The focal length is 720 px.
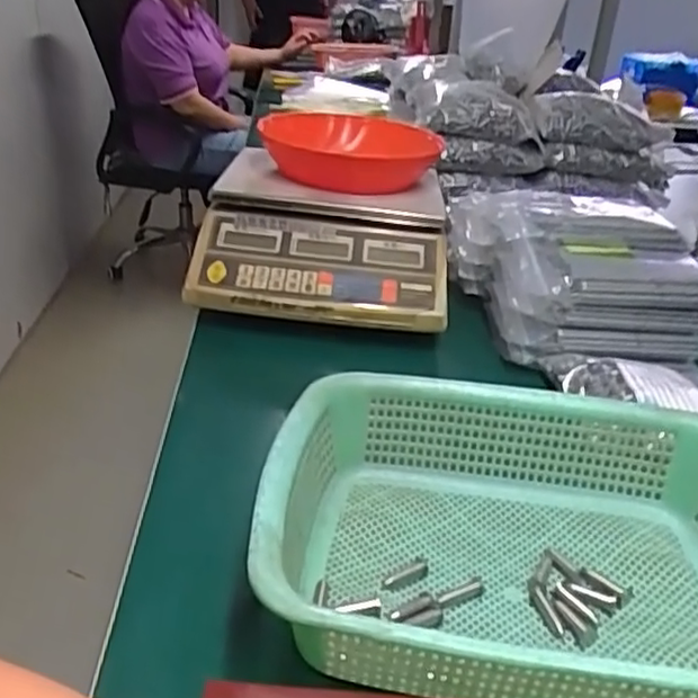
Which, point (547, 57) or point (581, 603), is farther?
point (547, 57)

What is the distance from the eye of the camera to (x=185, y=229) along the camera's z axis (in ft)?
7.89

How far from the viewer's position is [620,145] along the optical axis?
1.02 metres

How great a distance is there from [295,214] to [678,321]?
0.38 metres

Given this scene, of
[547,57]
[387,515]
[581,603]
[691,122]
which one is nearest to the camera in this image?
[581,603]

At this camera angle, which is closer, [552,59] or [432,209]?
[432,209]

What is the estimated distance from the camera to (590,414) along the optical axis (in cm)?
48.7

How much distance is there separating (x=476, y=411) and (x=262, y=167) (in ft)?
1.43

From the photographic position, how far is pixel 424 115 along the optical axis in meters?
0.97

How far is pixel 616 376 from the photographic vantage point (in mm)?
625

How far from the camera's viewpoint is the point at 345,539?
1.520ft

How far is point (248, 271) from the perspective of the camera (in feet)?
2.27

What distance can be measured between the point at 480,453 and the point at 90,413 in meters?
1.62

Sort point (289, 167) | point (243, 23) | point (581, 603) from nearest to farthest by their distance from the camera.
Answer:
point (581, 603)
point (289, 167)
point (243, 23)

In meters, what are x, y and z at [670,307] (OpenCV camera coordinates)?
(0.301, -0.039, 0.676)

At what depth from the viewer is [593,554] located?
1.543 ft

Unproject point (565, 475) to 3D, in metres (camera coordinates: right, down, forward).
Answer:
(0.152, 0.089, 0.506)

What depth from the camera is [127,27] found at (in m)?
1.86

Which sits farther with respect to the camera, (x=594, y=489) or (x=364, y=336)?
(x=364, y=336)

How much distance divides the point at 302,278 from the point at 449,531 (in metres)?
0.31

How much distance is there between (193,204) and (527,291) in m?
1.78

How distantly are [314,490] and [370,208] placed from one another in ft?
1.22

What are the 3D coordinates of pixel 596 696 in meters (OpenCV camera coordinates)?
(0.114, 0.161, 0.334)
